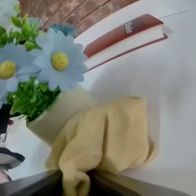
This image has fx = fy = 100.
### By how much does the camera's distance to the yellow cloth located at (x=117, y=136) exceed its distance to point (x=80, y=167) (mm)? Write numbers in words.
Twenty-five millimetres

### Out of point (x=153, y=52) and point (x=145, y=176), which is closer in?
Point (x=145, y=176)

### What's the distance to point (x=134, y=170) from the camera position (mm)? Write numbers in words.
One hundred four millimetres

### Is point (x=28, y=186) or point (x=137, y=114) the nearer one?
Point (x=28, y=186)

### Compute the depth of point (x=144, y=62) in camera coordinates. Use mm. Write numbers in words.
Two hundred six millimetres

